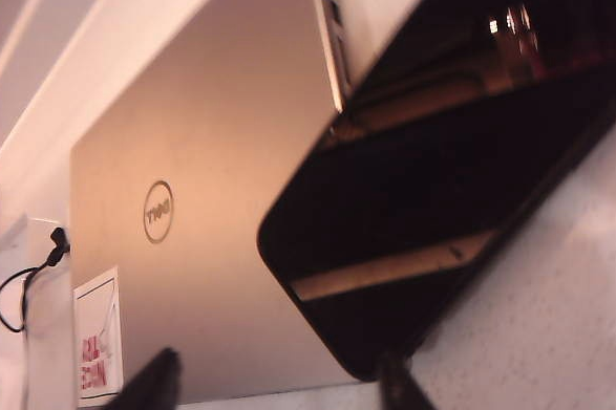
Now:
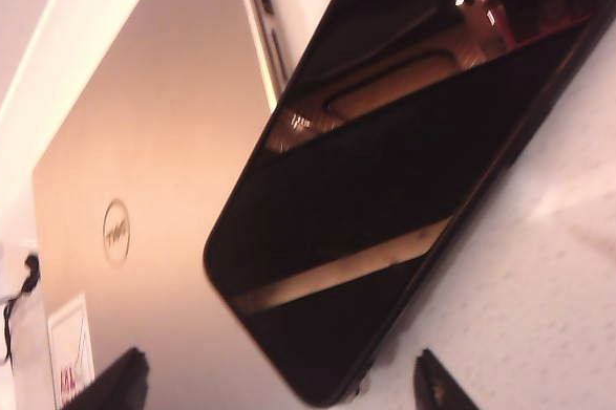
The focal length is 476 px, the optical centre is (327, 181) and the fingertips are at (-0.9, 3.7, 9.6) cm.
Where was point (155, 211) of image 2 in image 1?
[202, 194]
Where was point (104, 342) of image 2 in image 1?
[135, 316]
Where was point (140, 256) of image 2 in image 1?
[181, 235]
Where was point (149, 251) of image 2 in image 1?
[192, 231]
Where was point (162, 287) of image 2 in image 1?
[203, 266]
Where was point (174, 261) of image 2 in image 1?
[218, 242]
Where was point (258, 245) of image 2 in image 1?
[315, 230]
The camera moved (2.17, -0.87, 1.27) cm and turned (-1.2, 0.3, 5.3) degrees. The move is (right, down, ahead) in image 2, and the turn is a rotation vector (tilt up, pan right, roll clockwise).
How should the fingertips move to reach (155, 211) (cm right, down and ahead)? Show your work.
Same point in image 1: (202, 194)
Lens distortion: small
With the camera's turn undone = (202, 194) rotated by (1.2, -0.3, -5.3) degrees = (201, 196)
Disparity in x = 201 - 155 = 46 px
Pixels from centre = 201 - 327 = -126 px
Depth = (focal length · move right - pixels from centre · move ahead) / disparity = (476 · 2.17 - (-126) · 1.27) / 46 = (1032.92 - (-160.02)) / 46 = 1192.94 / 46 = 25.9 cm
Right of the camera = (x - centre x) · depth / focal length = (155 - 327) · 25.9 / 476 = -9.4 cm
Down from the camera = (y - centre y) · depth / focal length = (211 - 181) · 25.9 / 476 = 1.6 cm
From the fingertips = (right, down, depth) - fingertips = (-9.4, 1.6, 25.9) - (-0.9, 3.7, 9.6) = (-8.5, -2.1, 16.3) cm
Between the fingers? no
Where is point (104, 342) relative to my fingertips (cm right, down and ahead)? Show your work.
Same point in image 1: (135, 316)
Lens distortion: small
With the camera's turn undone = (135, 316) rotated by (1.2, -0.3, -5.3) degrees = (146, 323)
Disparity in x = 146 - 104 = 42 px
Pixels from centre = 146 - 327 = -181 px
Depth = (focal length · move right - pixels from centre · move ahead) / disparity = (476 · 2.17 - (-181) · 1.27) / 42 = (1032.92 - (-229.87)) / 42 = 1262.79 / 42 = 30.1 cm
Right of the camera ≈ -13.9 cm
Down from the camera ≈ 10.0 cm
From the fingertips = (right, down, depth) - fingertips = (-13.9, 10.0, 30.1) - (-0.9, 3.7, 9.6) = (-13.0, 6.3, 20.5) cm
Between the fingers? no
